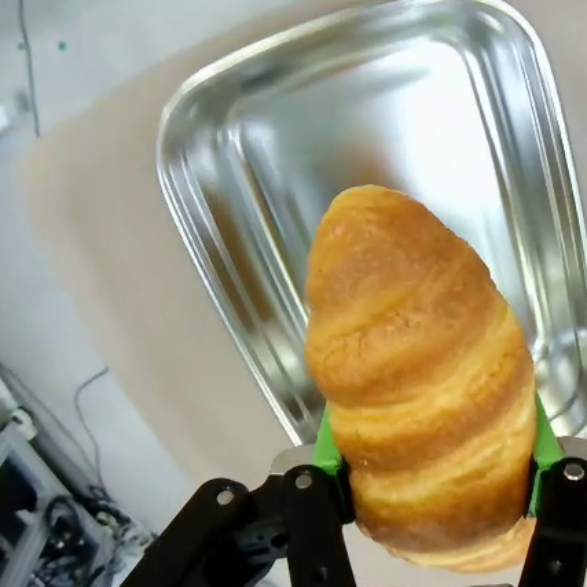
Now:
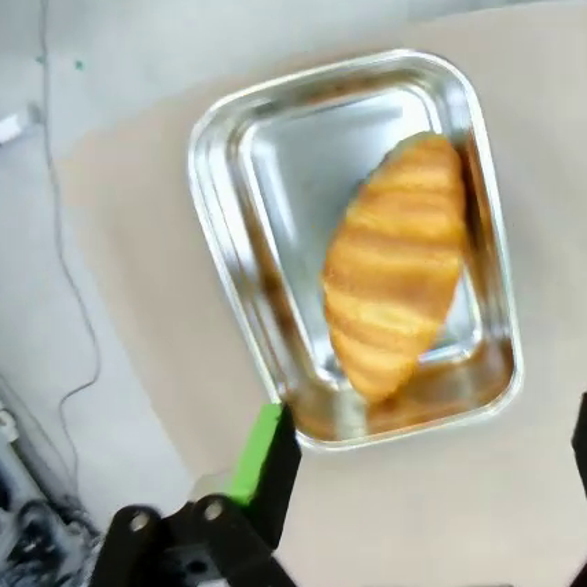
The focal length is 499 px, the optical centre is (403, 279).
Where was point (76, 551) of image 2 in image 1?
[106, 542]
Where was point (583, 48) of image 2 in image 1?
out of view
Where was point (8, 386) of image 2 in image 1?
[22, 383]
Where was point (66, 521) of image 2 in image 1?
[93, 513]
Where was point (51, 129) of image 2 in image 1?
[39, 117]
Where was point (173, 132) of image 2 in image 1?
[141, 119]
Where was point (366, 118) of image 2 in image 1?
[385, 82]
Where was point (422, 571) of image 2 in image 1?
[471, 578]
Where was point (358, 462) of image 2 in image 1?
hidden
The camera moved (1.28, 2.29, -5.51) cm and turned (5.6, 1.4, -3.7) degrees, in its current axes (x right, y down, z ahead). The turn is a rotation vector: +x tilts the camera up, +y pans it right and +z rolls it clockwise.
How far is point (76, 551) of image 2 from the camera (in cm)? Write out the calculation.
Match in image 1: (106, 542)
Lens distortion: too large to triangulate
Depth: about 132.7 cm
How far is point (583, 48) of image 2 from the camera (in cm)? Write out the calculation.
Match in image 1: out of view, so can't triangulate
Depth: about 24.1 cm
